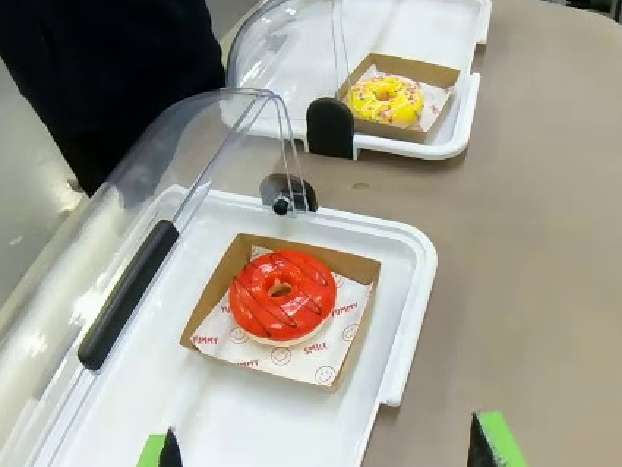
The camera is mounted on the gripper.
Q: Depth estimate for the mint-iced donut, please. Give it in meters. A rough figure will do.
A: The camera can't see the mint-iced donut from here.
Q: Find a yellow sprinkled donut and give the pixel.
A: [384, 98]
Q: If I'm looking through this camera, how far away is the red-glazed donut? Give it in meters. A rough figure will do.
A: About 0.46 m
